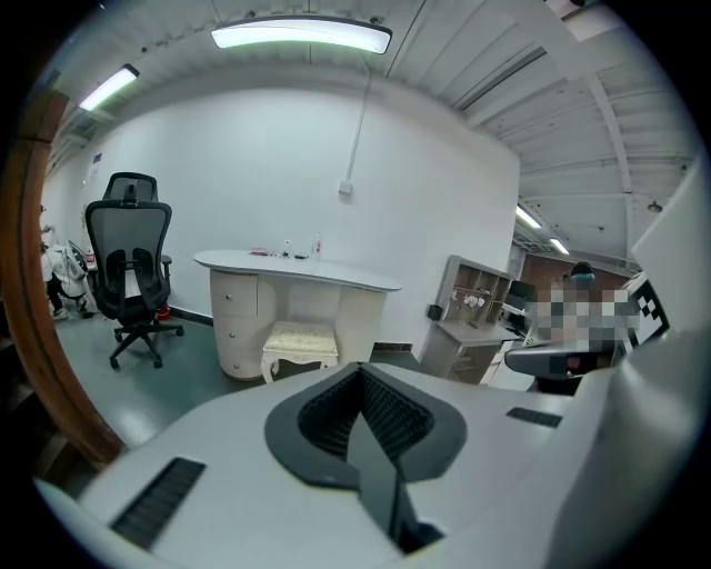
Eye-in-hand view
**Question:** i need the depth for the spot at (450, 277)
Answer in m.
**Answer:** 1.35 meters

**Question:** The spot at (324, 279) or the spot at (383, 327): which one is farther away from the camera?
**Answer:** The spot at (383, 327)

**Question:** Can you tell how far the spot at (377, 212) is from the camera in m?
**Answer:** 1.22 meters

